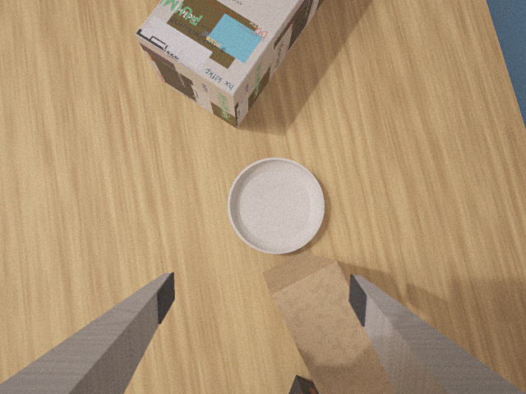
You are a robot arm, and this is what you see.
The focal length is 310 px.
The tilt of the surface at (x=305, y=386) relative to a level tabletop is 90 deg.
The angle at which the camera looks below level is 82 deg.
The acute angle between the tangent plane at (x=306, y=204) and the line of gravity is 89 deg.
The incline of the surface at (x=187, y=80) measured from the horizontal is 90 deg.
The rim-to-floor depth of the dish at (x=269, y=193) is 0.010 m.
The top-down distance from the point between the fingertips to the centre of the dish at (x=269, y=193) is 0.055 m.
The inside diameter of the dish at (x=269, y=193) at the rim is 0.079 m.
